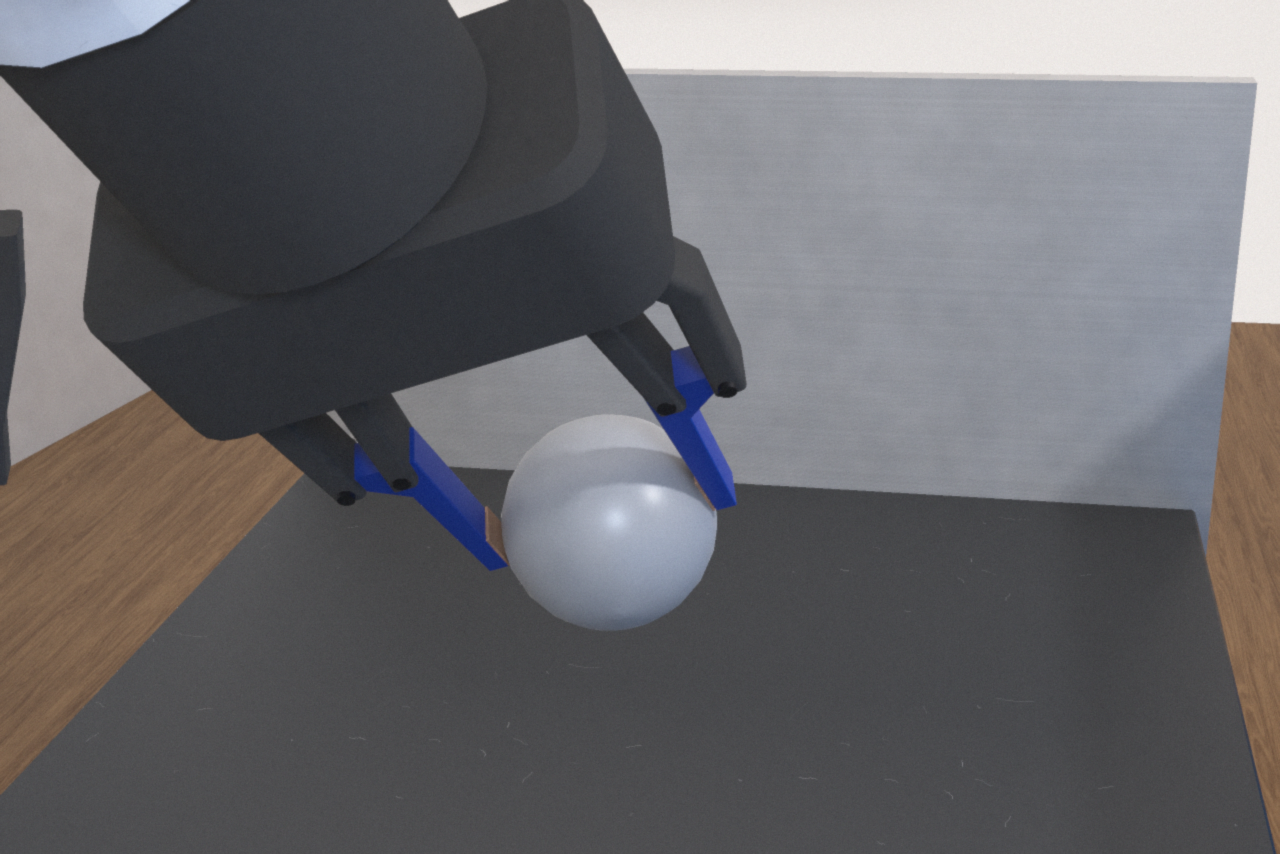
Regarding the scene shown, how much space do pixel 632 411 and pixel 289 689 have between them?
355mm

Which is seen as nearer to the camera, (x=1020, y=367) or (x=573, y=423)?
(x=573, y=423)

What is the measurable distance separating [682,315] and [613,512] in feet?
0.23

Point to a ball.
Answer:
(607, 523)

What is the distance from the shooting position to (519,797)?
88.1 cm

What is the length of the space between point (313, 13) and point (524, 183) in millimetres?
53

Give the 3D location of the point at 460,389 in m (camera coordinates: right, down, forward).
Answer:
(-0.129, -0.027, 1.259)

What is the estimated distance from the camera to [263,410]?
0.36m

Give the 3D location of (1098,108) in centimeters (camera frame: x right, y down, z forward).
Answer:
(28.9, -20.0, 110.2)

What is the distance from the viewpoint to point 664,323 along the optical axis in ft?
3.97

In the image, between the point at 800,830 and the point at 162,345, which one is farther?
the point at 800,830

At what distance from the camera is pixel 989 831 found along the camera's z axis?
2.773 feet

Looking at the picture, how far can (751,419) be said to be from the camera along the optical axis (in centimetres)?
122.4

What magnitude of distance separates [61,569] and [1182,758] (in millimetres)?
2537

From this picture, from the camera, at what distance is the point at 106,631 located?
286.1cm

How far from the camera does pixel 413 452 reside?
42.3 centimetres

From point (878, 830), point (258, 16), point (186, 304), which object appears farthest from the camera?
point (878, 830)

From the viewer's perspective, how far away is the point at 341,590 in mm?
1099
